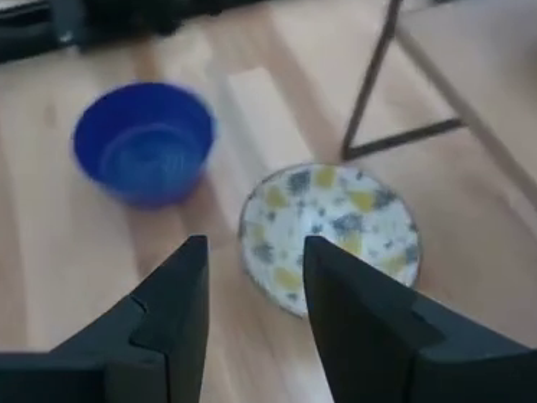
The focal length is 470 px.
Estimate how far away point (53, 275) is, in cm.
36.4
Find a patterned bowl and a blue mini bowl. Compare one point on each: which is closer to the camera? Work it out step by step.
Patterned bowl: at (314, 199), depth: about 35.8 cm
Blue mini bowl: at (144, 127), depth: about 43.9 cm
Depths: 35.8 < 43.9
Answer: patterned bowl
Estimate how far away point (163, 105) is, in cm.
42.8
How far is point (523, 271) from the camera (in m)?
0.35
